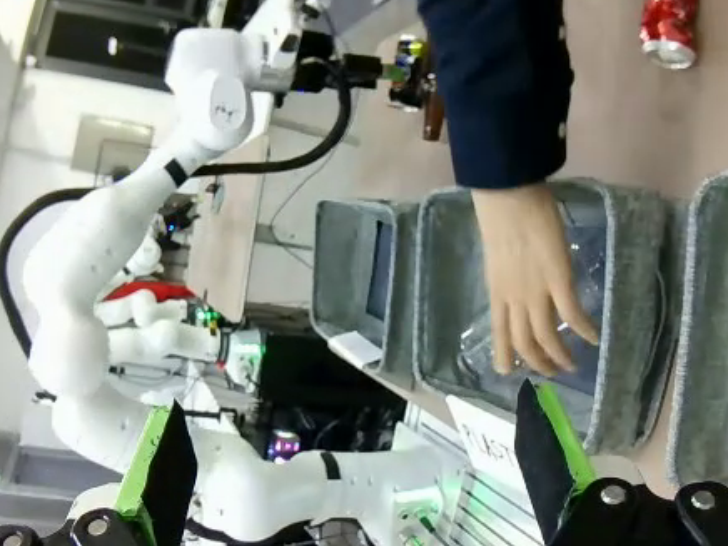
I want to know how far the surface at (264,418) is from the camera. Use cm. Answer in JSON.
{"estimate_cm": 224.3}

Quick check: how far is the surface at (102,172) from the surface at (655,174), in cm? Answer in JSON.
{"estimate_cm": 559.0}

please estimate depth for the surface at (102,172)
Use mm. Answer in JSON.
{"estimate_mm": 5324}

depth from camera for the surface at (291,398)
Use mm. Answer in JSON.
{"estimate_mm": 2021}

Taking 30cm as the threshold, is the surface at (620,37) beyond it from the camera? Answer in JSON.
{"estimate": true}

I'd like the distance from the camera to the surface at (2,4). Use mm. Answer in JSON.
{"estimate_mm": 4261}

